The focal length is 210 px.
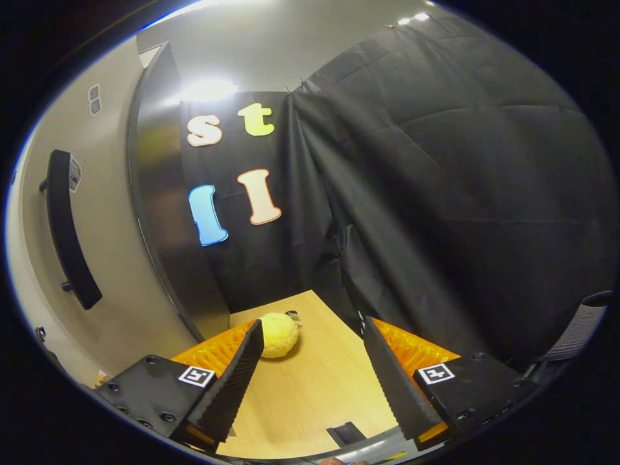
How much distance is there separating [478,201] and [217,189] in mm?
1018

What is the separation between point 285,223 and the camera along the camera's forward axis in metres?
1.096

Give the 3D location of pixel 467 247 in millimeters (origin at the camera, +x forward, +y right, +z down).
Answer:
(465, 449, 44)

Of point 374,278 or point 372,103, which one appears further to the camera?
point 374,278

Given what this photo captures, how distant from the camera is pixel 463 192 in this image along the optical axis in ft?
1.466

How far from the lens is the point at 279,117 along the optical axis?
1.109m

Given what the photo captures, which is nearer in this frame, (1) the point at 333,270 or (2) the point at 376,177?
(2) the point at 376,177

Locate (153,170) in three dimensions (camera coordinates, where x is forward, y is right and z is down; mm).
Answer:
(296, -301, -138)

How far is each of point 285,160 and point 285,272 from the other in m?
0.712

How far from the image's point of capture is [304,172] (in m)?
1.107

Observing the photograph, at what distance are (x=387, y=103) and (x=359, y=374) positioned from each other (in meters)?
0.958

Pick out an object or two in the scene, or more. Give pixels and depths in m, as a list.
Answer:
- yellow ball (278, 334): 0.490 m
- floor (311, 394): 0.343 m

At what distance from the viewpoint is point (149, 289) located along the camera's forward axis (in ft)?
0.786

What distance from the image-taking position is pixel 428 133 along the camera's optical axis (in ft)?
1.593

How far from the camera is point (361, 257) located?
94.4 cm

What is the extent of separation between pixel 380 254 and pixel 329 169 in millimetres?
520

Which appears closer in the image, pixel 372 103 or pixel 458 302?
pixel 458 302

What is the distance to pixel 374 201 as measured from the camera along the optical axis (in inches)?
31.14
